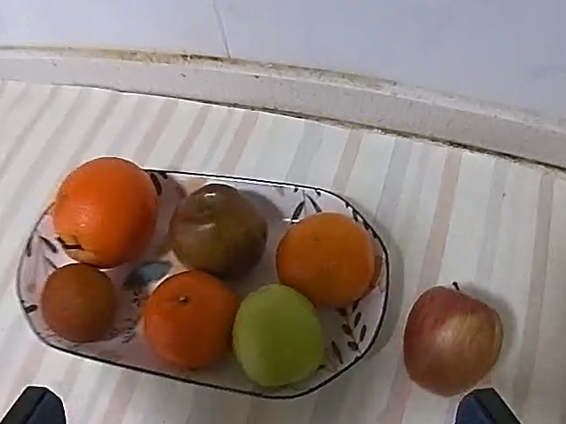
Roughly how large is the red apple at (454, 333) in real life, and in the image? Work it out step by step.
Actual span ≈ 6.0 cm
Opposite edges: (419, 384), (478, 299)
Apparent span = √((478 - 419)² + (384 - 299)²) = 103 px
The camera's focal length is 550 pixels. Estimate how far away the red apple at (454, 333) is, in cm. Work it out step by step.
Distance from the camera = focal length · actual span / apparent span = 550 · 6.0 / 103 = 32.0 cm
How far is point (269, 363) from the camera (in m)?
0.310
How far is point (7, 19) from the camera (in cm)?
48.8
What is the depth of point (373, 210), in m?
0.412
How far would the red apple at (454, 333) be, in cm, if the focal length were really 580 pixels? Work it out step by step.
Distance from the camera = focal length · actual span / apparent span = 580 · 6.0 / 103 = 33.8 cm
